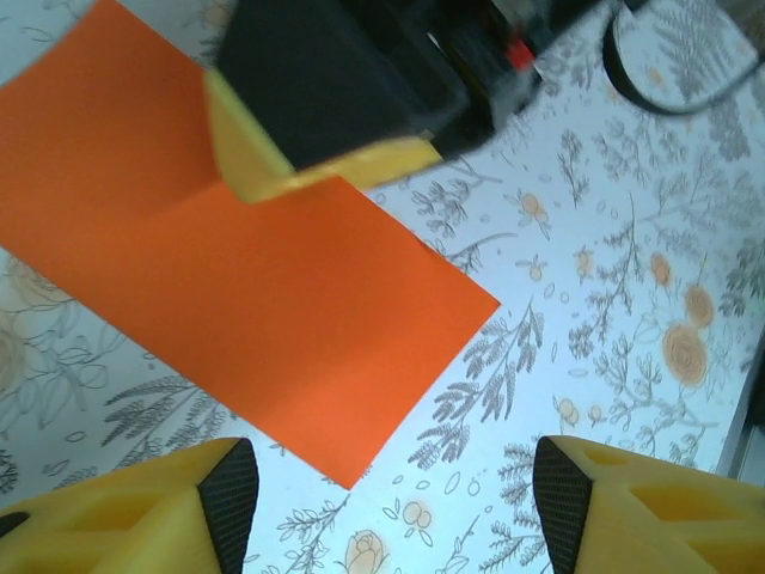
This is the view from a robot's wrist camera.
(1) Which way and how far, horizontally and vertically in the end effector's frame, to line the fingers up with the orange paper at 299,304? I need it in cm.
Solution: 3.9 to the left; 2.2 down
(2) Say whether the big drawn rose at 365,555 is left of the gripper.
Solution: yes
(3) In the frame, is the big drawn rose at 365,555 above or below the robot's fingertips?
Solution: below
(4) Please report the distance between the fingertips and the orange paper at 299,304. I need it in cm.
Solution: 11.6
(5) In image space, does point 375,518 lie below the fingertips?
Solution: yes
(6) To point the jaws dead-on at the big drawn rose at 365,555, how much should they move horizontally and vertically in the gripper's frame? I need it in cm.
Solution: 1.1 to the left; 10.5 down
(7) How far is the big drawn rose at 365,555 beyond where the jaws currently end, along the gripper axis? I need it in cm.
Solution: 5.0
